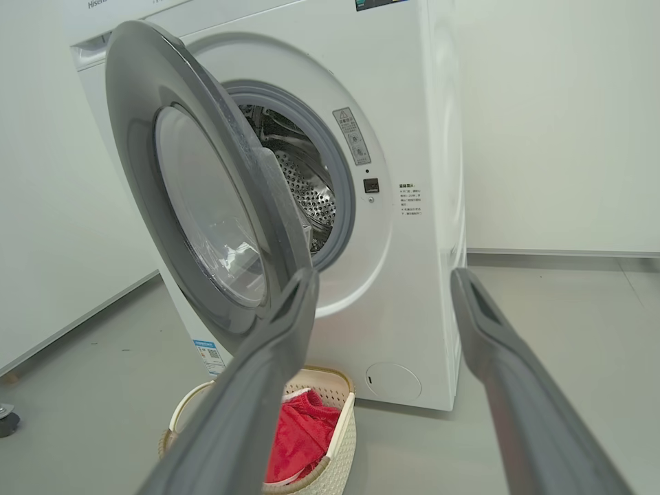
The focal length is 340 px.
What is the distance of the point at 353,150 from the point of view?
0.492 m

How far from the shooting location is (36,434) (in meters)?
0.827

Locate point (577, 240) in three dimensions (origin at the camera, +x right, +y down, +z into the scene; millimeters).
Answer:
(737, -26, 915)

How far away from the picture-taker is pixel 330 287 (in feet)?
1.985

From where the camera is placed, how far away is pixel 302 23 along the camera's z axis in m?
0.419

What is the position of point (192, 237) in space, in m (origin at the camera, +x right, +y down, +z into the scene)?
(-0.231, -0.016, 0.600)

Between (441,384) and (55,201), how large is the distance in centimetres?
123.1

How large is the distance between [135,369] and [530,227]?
1.243 m

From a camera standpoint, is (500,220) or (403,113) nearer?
(403,113)

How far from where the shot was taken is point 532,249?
0.984 meters

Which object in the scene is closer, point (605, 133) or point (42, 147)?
point (605, 133)

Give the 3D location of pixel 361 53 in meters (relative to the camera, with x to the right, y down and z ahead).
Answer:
(0.038, -0.230, 0.411)

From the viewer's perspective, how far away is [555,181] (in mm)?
883

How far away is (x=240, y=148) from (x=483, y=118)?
2.721 ft

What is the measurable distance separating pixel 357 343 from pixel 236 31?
0.507 metres

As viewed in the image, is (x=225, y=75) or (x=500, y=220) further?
(x=500, y=220)

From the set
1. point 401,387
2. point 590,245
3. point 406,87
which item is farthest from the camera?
point 590,245

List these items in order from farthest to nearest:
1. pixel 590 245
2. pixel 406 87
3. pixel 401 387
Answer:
pixel 590 245 → pixel 401 387 → pixel 406 87

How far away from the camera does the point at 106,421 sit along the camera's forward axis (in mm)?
821

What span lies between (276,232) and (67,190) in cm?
114.2

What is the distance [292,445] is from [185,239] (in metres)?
0.390

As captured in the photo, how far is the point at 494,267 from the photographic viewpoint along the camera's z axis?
111.7cm

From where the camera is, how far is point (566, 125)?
0.820 meters
